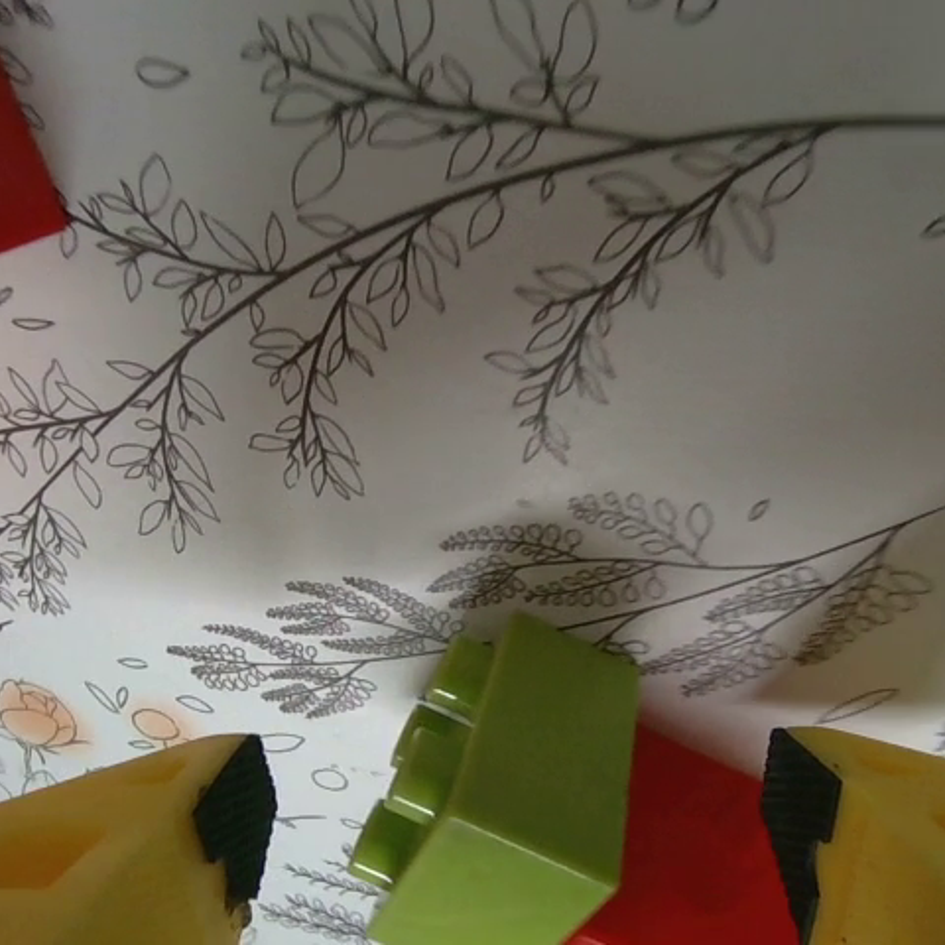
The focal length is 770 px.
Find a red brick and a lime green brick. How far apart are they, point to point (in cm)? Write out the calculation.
Red brick: pixel (711, 869), depth ≈ 9.9 cm
Lime green brick: pixel (512, 786), depth ≈ 8.2 cm
Offset across the image ≈ 3.1 cm
Depth offset = 9.9 - 8.2 = 1.7 cm
Total distance = √(offset across the image² + depth offset²) = √(3.1² + 1.7²) = 3.5 cm
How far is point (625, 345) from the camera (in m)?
0.081
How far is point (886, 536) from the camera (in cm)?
8.6
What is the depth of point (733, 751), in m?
0.108
